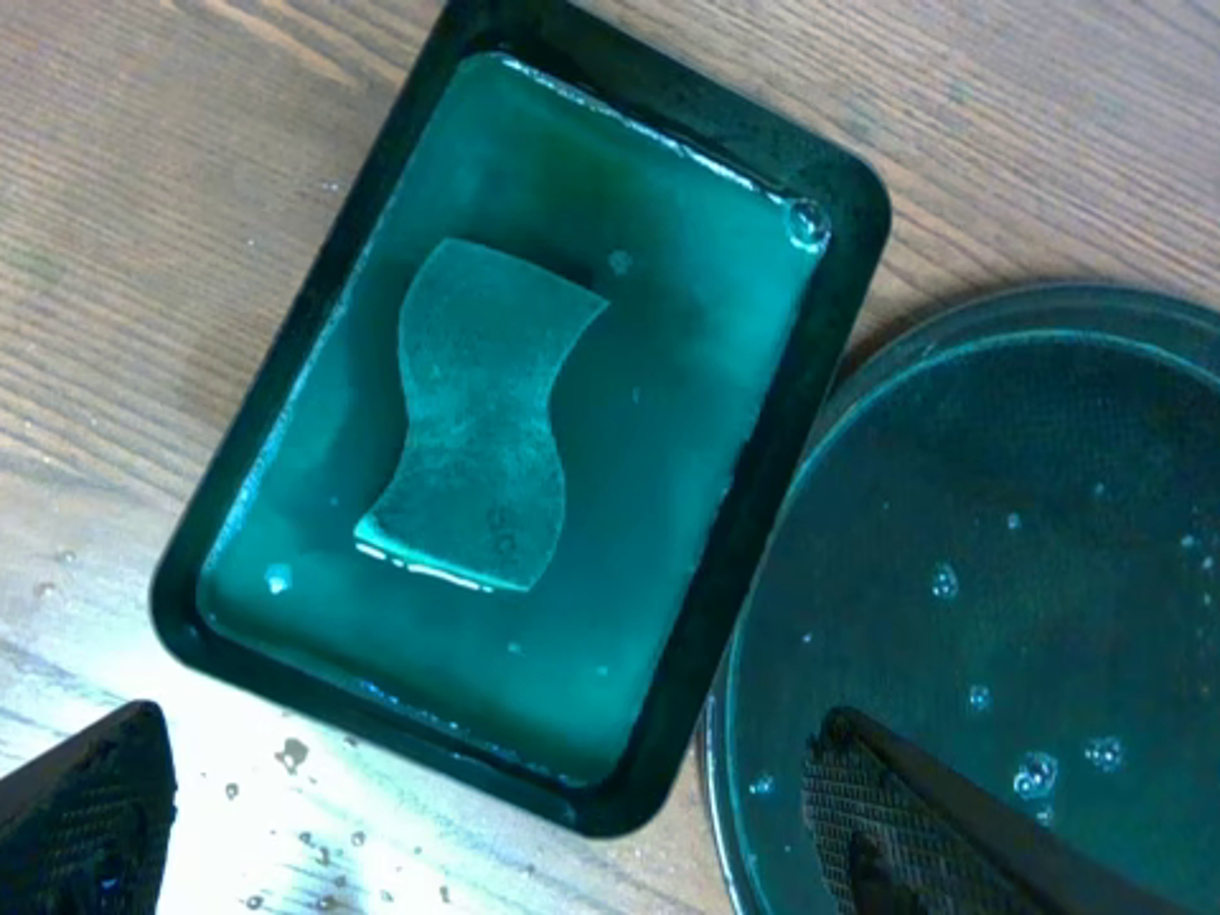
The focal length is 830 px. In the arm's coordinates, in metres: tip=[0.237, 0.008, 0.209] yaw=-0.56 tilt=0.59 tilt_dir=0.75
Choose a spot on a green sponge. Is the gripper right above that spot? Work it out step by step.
Green sponge: pixel (481, 418)
Spot straight below the gripper: (390, 615)
Gap right in the picture ≈ 0.030 m
Gap up in the picture ≈ 0.071 m
Picture right, in the arm's axes = (cos(yaw), sin(yaw)) = (cos(-0.56), sin(-0.56)) = (0.847, -0.531)
Picture up, in the arm's axes = (-sin(yaw), cos(yaw)) = (0.531, 0.847)
Move = gap right × picture right + gap up × picture up = 0.030 × (0.847, -0.531) + 0.071 × (0.531, 0.847) = (0.063, 0.044) m
Goal = tip + move = (0.237, 0.008) + (0.063, 0.044) = (0.300, 0.052) m
Distance to move = √(0.063² + 0.044²) = 0.077 m
Lined up (within 0.02 m)? 0.077 ≥ 0.02, so no
